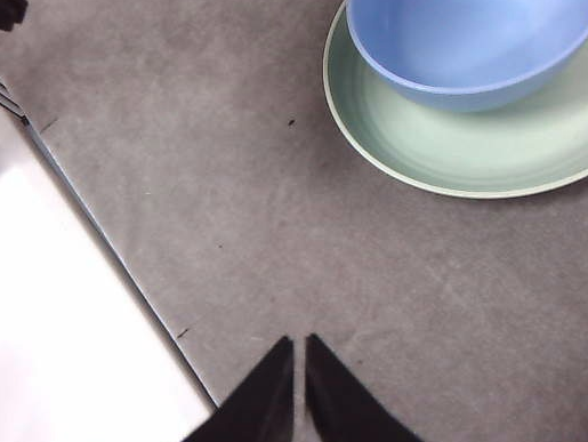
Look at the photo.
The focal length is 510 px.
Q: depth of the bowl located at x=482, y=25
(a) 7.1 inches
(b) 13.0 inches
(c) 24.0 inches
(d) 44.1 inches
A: (b)
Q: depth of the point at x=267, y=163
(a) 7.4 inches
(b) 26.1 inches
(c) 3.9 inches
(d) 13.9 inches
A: (d)
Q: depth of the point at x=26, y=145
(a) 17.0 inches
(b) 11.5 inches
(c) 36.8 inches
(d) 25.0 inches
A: (a)
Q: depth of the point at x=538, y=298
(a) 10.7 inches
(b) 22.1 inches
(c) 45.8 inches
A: (a)
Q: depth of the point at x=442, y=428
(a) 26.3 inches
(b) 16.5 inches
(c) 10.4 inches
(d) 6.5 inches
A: (c)
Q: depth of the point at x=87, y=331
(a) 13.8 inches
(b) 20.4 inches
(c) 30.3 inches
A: (a)
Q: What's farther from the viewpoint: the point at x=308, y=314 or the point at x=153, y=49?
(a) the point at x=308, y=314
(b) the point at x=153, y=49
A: (b)
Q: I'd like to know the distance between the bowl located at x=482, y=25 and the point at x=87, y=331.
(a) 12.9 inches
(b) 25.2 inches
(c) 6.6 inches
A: (a)
